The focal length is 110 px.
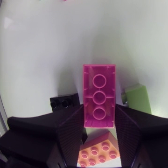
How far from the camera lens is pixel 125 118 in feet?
0.227

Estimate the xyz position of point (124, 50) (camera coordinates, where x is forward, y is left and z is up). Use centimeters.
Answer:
(11.1, -4.5, 3.8)

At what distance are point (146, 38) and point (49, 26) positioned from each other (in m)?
0.140

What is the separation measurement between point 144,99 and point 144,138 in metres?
0.059

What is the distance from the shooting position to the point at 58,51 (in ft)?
0.458

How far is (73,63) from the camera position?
0.132m

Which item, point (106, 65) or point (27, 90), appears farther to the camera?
point (27, 90)

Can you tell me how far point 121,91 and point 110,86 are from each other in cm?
2.3

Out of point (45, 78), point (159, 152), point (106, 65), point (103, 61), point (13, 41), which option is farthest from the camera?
point (13, 41)

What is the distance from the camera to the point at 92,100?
0.346 ft

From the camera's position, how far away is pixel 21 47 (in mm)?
168

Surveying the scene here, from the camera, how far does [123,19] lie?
108 mm

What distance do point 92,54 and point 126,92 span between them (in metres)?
0.061

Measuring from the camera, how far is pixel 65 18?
0.440ft

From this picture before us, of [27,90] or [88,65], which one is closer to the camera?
[88,65]

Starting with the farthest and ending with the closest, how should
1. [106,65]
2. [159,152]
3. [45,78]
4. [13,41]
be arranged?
[13,41] > [45,78] > [106,65] > [159,152]

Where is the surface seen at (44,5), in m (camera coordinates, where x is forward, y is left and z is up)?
(0.149, 0.082, 0.141)

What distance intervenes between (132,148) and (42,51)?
160 millimetres

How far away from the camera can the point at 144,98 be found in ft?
0.290

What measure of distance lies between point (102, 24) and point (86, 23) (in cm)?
2.2

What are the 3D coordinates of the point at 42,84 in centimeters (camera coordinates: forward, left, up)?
(15.2, 6.2, -0.1)

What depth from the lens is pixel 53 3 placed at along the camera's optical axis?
0.462ft

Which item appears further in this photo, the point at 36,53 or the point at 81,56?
the point at 36,53
